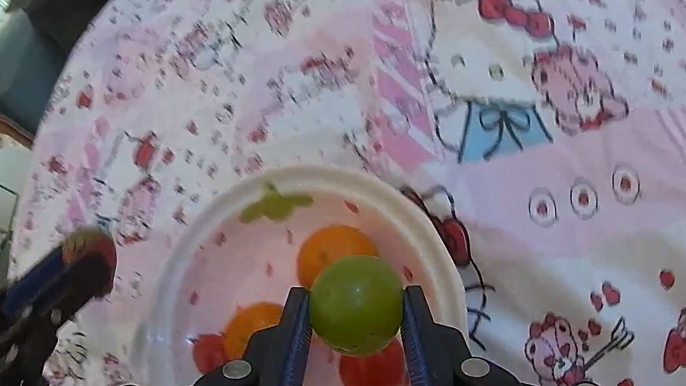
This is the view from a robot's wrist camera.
(1) open gripper how much for the green fruit at column 356, row 299? Roughly is fine. Say it as you would aloud.
Solution: Twenty-nine millimetres
(2) How far away from the viewer does the pink Hello Kitty bedsheet at column 600, row 54 sit? Roughly is fine. Say it as you would aloud.
Solution: One hundred seventy-three millimetres
(3) The cherry tomato at column 372, row 377 and the green fruit at column 356, row 299: which is further from the camera?
Solution: The cherry tomato
